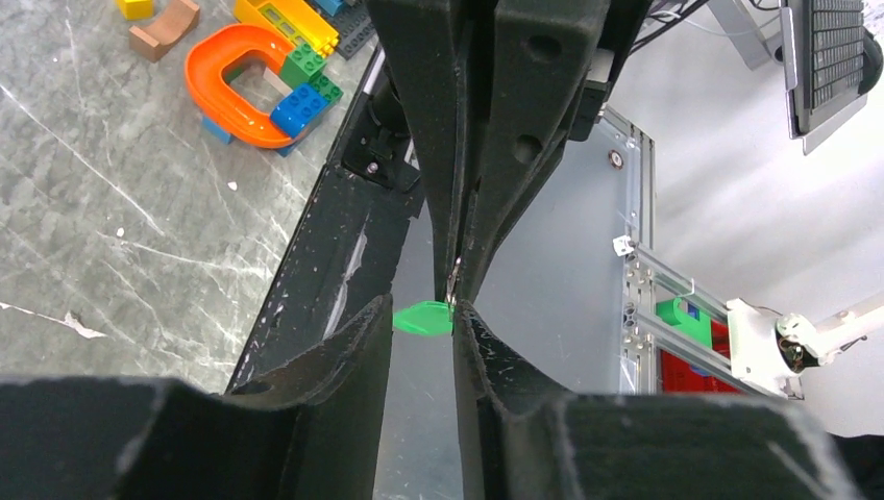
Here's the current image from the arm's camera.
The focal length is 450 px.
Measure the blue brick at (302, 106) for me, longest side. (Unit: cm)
5.5 cm
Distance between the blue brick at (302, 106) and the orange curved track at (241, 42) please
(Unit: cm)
9.9 cm
